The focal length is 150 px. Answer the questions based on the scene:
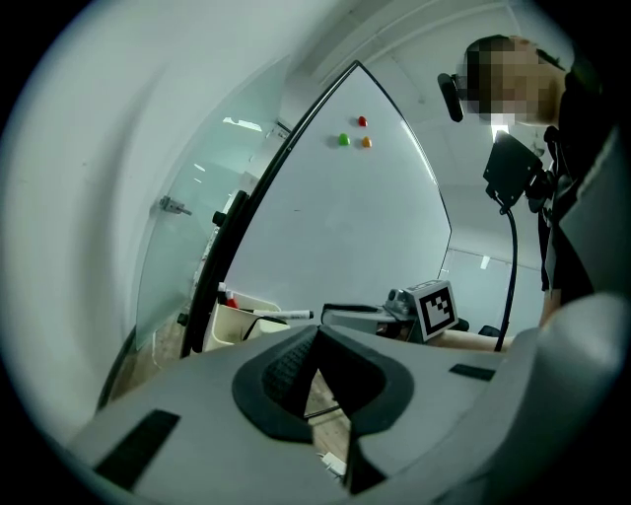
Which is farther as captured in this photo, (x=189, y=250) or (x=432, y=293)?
(x=189, y=250)

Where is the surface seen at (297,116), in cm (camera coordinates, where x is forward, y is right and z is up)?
(150.5, -22.8, 171.0)

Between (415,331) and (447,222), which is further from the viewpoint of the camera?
(447,222)

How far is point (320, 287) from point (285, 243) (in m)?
0.14

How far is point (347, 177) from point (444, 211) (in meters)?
0.81

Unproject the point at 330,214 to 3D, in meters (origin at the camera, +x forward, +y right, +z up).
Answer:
(0.318, 0.034, 0.080)

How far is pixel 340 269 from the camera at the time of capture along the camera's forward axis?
1.191ft

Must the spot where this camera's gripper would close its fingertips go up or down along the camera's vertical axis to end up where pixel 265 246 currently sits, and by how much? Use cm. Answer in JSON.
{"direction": "up", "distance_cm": 6.3}

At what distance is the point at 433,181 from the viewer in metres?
0.58

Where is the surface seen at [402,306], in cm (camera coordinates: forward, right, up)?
(19.1, 12.7, -8.0)

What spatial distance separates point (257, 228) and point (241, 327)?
0.558 ft

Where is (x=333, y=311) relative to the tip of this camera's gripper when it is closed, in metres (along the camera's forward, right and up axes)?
(0.095, 0.019, -0.033)

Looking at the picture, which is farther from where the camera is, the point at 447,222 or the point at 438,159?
the point at 438,159

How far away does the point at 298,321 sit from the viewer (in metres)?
0.32

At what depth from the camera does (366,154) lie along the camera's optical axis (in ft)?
1.10

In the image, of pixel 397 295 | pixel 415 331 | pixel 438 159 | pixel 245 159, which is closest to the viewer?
pixel 415 331

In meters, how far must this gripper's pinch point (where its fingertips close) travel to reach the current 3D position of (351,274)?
0.29

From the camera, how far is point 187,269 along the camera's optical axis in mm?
1102

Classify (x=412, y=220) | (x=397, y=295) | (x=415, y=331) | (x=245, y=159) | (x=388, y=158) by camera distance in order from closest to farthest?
(x=415, y=331) → (x=397, y=295) → (x=388, y=158) → (x=412, y=220) → (x=245, y=159)

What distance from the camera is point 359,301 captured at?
428 mm

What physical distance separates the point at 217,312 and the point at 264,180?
0.723 feet

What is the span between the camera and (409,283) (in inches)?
23.62

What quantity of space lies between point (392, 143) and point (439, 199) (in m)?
0.51

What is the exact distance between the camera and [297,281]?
31.0 centimetres

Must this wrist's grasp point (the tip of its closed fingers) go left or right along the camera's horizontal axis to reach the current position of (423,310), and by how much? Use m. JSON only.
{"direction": "right", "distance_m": 0.128}

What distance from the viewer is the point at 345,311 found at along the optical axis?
0.20 m

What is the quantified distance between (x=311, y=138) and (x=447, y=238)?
3.576 feet
